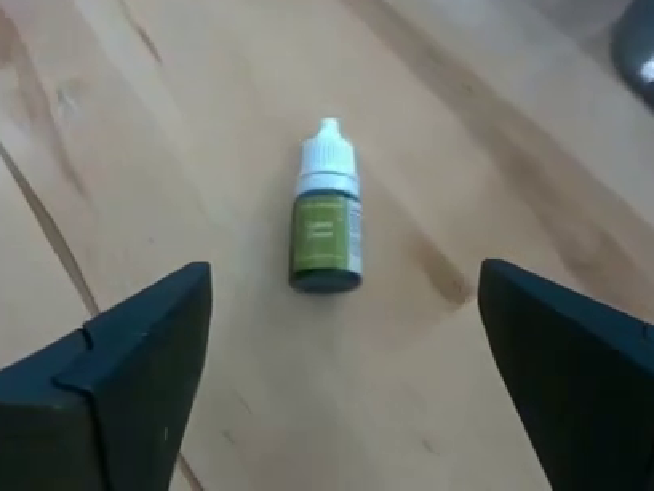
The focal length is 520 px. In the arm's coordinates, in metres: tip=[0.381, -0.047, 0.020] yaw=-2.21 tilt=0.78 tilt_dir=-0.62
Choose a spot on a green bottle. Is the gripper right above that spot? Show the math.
Green bottle: pixel (328, 202)
Where the gripper would land: (349, 319)
Error right in the picture ≈ -0.005 m
Error up in the picture ≈ 0.026 m
Picture right, in the arm's axes = (cos(yaw), sin(yaw)) = (cos(-2.21), sin(-2.21)) = (-0.597, -0.803)
Picture up, in the arm's axes = (-sin(yaw), cos(yaw)) = (0.803, -0.597)
Move = error right × picture right + error up × picture up = -0.005 × (-0.597, -0.803) + 0.026 × (0.803, -0.597) = (0.024, -0.012) m
New position = tip + move = (0.381, -0.047) + (0.024, -0.012) = (0.405, -0.059) m
Distance to move = √(0.024² + (-0.012)²) = 0.027 m
Lined up (within 0.02 m)? 0.027 ≥ 0.02, so no
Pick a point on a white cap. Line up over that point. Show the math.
White cap: pixel (328, 149)
Where the gripper would land: (349, 319)
Error right in the picture ≈ -0.006 m
Error up in the picture ≈ 0.043 m
Picture right, in the arm's axes = (cos(yaw), sin(yaw)) = (cos(-2.21), sin(-2.21)) = (-0.597, -0.803)
Picture up, in the arm's axes = (-sin(yaw), cos(yaw)) = (0.803, -0.597)
Move = error right × picture right + error up × picture up = -0.006 × (-0.597, -0.803) + 0.043 × (0.803, -0.597) = (0.038, -0.021) m
New position = tip + move = (0.381, -0.047) + (0.038, -0.021) = (0.419, -0.068) m
Distance to move = √(0.038² + (-0.021)²) = 0.043 m
Lined up already (within 0.02 m)? 0.043 ≥ 0.02, so no
